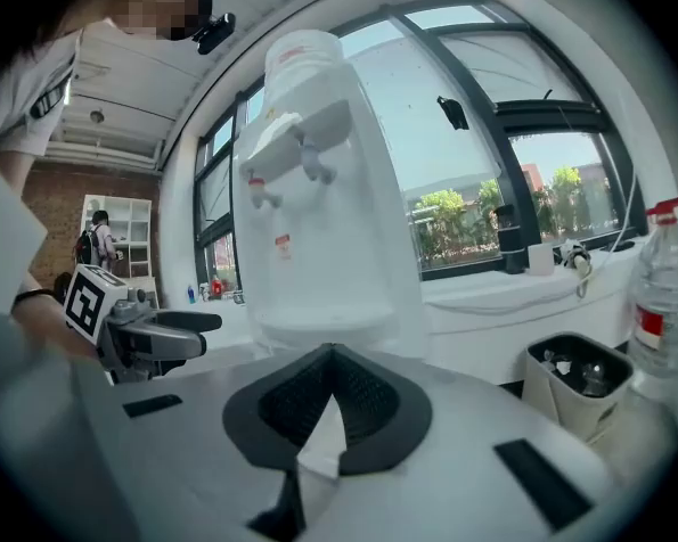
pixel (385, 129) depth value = 738 millimeters
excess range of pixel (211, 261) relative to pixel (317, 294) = 1397 millimeters
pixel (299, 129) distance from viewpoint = 209 millimeters
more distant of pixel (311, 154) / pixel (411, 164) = Pixel (411, 164)
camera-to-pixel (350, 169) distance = 218 millimeters
